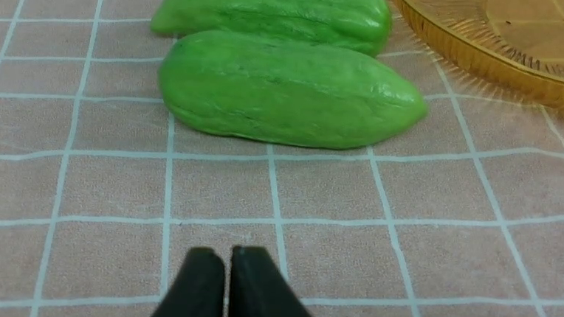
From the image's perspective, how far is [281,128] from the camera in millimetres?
304

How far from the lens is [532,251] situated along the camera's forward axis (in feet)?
0.941

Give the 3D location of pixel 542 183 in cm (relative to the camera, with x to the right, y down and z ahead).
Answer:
(11.6, 1.1, 31.5)

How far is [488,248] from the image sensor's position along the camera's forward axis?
0.937 ft

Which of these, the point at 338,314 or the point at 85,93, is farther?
the point at 85,93

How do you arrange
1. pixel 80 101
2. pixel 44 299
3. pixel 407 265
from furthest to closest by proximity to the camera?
pixel 80 101 → pixel 407 265 → pixel 44 299

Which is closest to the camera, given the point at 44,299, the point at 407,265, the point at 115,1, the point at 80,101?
the point at 44,299

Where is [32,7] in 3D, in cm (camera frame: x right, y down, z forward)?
(-15.0, -9.2, 38.9)

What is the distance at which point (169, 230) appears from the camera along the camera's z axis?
0.276 metres

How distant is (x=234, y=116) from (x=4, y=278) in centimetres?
11.9

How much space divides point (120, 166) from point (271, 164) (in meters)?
0.069

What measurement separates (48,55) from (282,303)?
11.79 inches

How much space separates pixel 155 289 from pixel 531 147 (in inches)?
7.52

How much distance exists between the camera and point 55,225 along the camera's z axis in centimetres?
27.1

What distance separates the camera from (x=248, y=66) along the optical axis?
297mm

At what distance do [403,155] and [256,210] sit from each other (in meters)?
0.078

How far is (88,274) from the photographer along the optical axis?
0.256m

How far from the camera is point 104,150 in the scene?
0.306m

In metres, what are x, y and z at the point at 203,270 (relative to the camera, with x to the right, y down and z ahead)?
(-0.012, 0.017, 0.104)

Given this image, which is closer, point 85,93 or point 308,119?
point 308,119

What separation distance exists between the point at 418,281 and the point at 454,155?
7.8cm

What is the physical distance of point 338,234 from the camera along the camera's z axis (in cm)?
28.3
